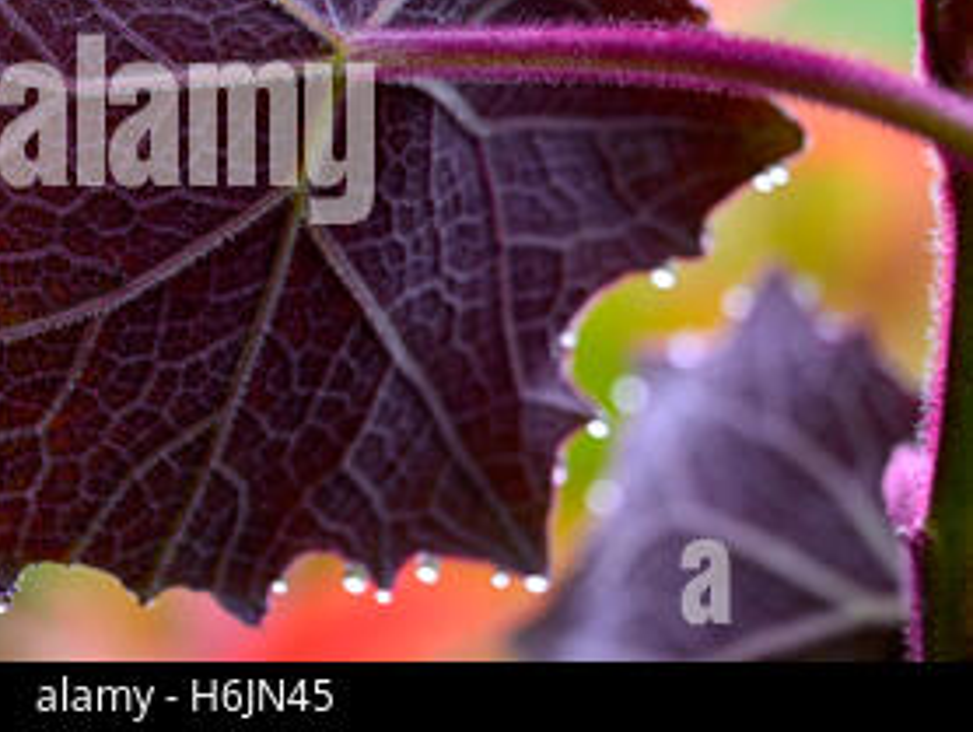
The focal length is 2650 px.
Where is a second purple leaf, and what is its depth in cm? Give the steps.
Pixel: (747, 506)
Opposite edges: (635, 660), (869, 341)
Apparent span = √((869 - 635)² + (660 - 341)²) = 396 px
Real span ≈ 3.3 cm
Depth = focal length · real span / apparent span = 2650 · 3.3 / 396 = 22.1 cm
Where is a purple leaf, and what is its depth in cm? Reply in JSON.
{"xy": [194, 285], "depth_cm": 17.4}
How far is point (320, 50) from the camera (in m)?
0.174
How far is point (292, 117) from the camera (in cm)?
17.4
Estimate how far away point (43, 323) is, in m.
0.171
